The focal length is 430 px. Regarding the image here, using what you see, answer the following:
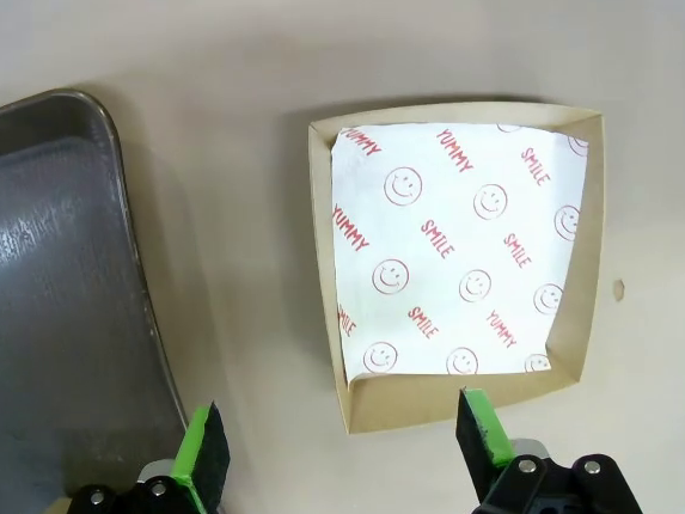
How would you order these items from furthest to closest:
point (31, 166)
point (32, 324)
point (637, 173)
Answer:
1. point (637, 173)
2. point (32, 324)
3. point (31, 166)

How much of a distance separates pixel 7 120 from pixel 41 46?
4.0 cm

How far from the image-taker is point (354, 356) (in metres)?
0.213

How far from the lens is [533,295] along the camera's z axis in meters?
0.214

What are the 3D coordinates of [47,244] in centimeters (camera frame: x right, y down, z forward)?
(-14.3, -0.7, 17.7)

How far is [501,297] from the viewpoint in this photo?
214mm

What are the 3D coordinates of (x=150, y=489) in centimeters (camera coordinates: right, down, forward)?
(-4.2, 5.0, 7.8)

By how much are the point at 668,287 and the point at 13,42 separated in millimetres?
417

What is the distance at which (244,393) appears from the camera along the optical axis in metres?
0.218

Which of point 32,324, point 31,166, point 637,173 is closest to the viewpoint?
point 31,166

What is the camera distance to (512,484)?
0.293 ft

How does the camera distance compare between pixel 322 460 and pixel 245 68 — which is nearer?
pixel 245 68

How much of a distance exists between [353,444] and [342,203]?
14.1 cm

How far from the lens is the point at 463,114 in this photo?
17.4 cm

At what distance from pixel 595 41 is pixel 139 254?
10.16 inches

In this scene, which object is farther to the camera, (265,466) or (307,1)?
(265,466)

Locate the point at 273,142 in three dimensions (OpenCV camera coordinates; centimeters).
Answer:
(-3.0, -5.0, 18.4)

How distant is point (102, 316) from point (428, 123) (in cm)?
17.9

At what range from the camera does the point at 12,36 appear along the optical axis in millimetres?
148

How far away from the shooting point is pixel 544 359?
0.222 meters

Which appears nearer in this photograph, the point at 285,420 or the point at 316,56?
the point at 316,56

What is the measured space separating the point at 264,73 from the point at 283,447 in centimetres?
19.7

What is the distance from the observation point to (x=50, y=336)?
19.0cm
